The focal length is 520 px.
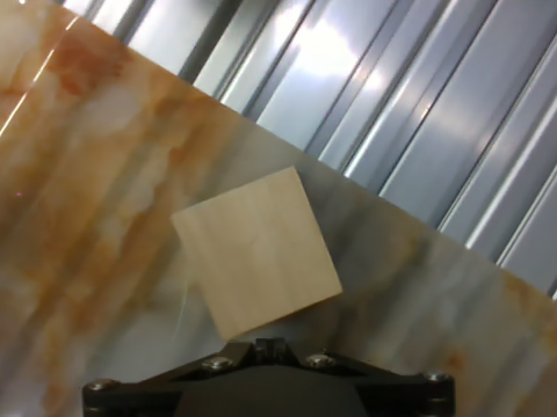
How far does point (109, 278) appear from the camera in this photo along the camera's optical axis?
286 millimetres

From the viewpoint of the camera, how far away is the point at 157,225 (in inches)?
11.27

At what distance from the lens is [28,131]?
279mm

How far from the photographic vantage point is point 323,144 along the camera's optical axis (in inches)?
11.43

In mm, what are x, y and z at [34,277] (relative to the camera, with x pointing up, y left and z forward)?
(-37, 131, 284)

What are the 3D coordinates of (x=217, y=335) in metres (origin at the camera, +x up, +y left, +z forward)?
(-0.070, 0.034, 0.290)

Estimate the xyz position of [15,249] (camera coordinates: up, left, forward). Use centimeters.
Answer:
(-2.2, 14.1, 28.2)

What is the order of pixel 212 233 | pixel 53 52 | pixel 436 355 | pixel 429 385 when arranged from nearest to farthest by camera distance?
1. pixel 429 385
2. pixel 212 233
3. pixel 53 52
4. pixel 436 355

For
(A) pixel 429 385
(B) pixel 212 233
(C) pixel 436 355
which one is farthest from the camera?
(C) pixel 436 355

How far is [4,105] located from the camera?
0.909 feet

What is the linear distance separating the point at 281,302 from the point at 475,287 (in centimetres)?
12.7

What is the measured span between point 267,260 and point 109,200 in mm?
105

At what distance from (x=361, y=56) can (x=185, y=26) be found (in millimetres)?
98

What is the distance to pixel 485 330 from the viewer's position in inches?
11.75

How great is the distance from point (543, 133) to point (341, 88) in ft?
0.385

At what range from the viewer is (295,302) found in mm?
233

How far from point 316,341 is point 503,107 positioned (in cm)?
16.8

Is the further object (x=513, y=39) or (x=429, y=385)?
(x=513, y=39)

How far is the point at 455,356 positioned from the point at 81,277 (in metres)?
0.212

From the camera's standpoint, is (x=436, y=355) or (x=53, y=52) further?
(x=436, y=355)

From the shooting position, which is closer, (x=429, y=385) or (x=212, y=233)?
(x=429, y=385)

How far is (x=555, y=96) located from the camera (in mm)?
296

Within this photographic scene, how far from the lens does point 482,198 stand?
0.972 feet
